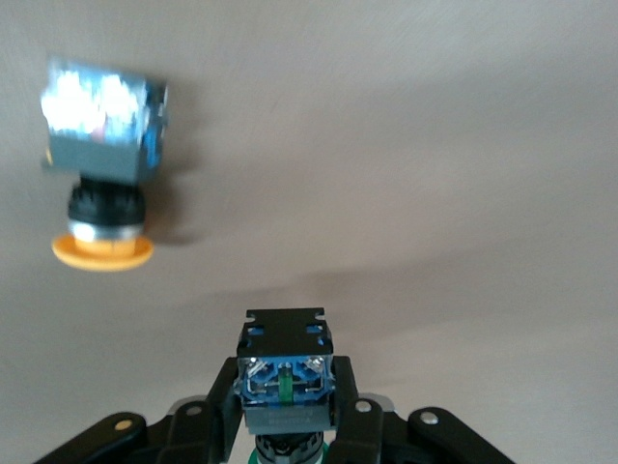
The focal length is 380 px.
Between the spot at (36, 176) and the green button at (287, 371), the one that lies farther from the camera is the spot at (36, 176).
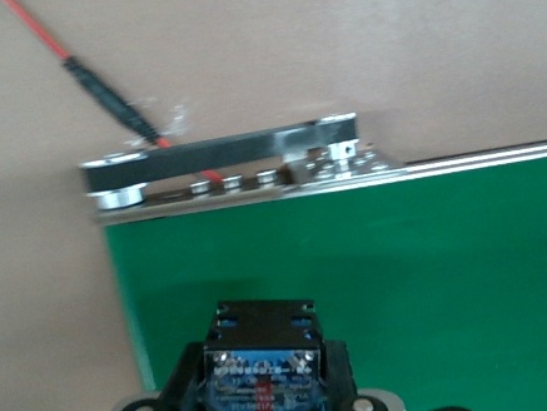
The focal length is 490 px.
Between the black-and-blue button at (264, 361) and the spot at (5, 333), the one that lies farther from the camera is the spot at (5, 333).
